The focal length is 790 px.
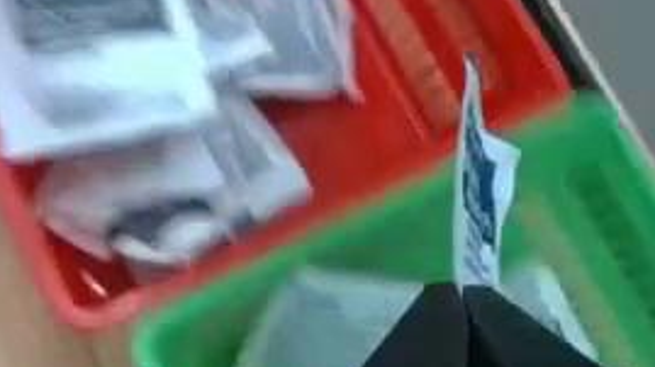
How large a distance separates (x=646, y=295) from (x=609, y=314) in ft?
0.054

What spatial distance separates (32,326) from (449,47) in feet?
0.489

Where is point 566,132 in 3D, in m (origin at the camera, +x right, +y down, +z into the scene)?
(0.070, -0.015, 0.225)

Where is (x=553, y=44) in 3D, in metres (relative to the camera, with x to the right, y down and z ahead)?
(0.086, -0.052, 0.291)

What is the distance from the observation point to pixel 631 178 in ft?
0.745

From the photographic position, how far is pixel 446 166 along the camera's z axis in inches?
8.00

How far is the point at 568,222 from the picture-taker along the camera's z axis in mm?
251

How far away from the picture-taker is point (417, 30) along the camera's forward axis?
263 millimetres

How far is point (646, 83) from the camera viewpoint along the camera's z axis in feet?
5.025

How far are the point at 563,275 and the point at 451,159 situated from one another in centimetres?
8.0

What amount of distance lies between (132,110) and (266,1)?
0.069 m

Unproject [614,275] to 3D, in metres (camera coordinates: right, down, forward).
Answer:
(0.092, 0.029, 0.244)

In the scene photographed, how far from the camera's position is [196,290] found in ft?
0.559

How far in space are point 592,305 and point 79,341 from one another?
0.158 metres

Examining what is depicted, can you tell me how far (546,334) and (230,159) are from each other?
149mm

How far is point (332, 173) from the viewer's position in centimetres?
25.2

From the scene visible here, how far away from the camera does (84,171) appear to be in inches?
8.30

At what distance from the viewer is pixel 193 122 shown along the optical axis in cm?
20.7
